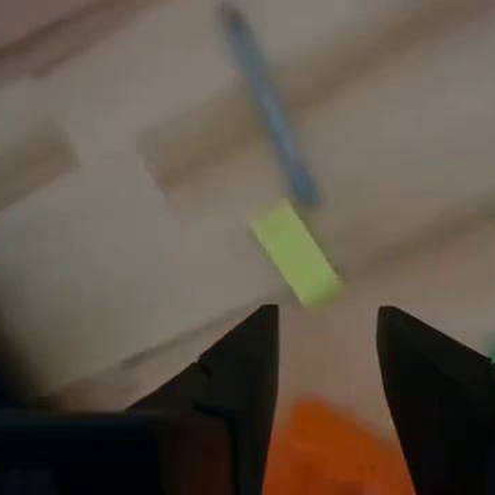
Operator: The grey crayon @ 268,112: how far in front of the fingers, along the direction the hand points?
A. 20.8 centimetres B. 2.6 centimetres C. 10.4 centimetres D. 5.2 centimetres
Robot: C
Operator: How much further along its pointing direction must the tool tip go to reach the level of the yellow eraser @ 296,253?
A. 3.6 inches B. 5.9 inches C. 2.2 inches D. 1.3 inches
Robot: A
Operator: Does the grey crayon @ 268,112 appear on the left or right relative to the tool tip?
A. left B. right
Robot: A
